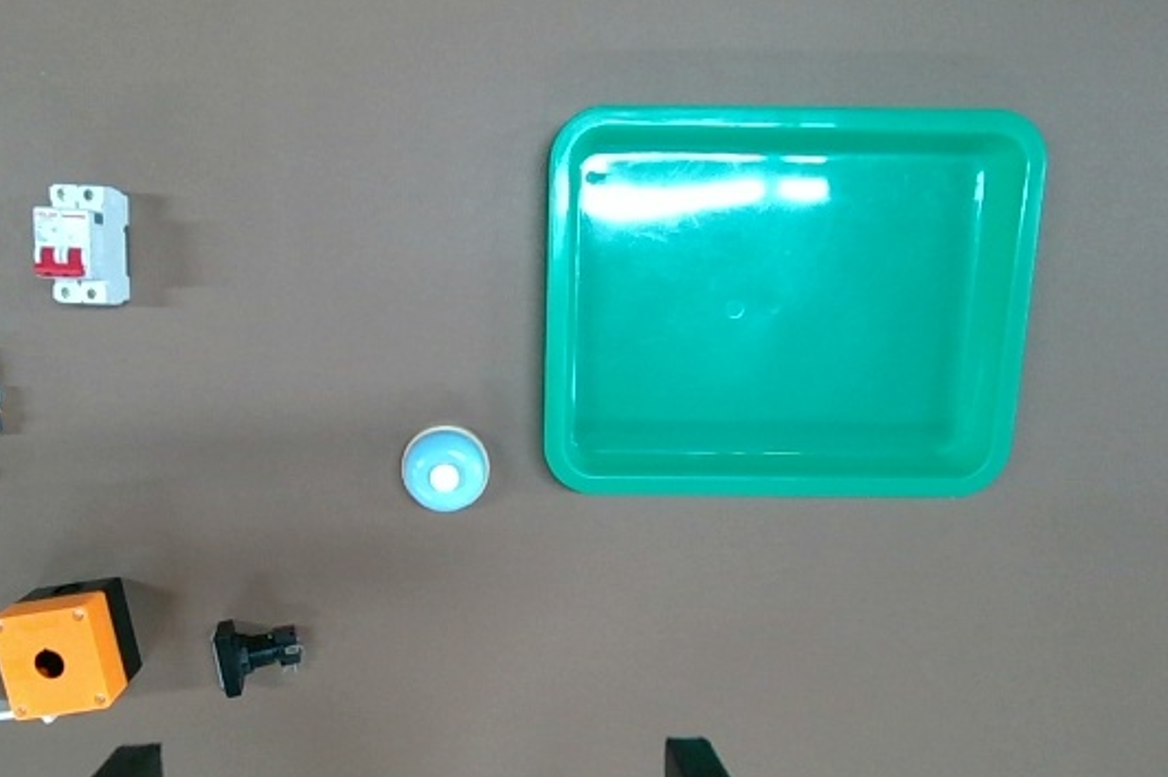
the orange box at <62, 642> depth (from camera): 590 millimetres
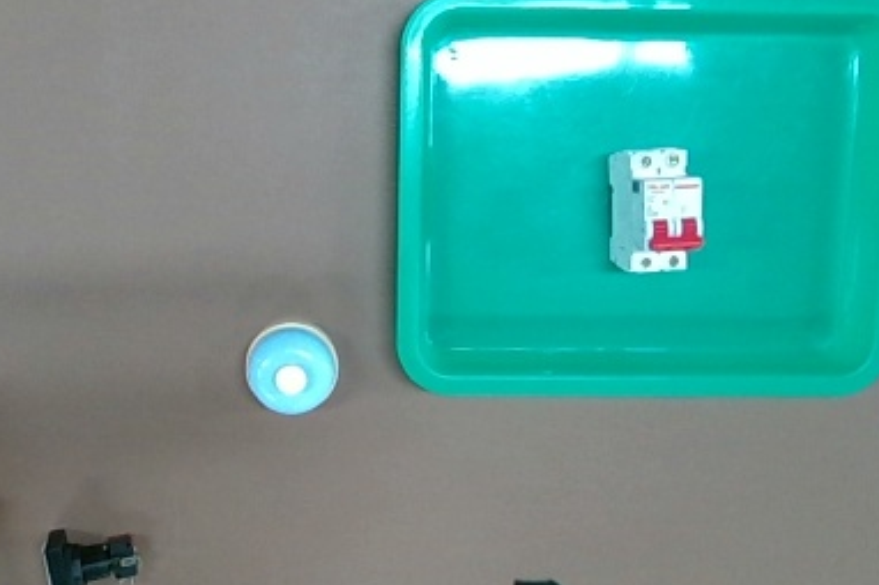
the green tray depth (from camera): 589 millimetres
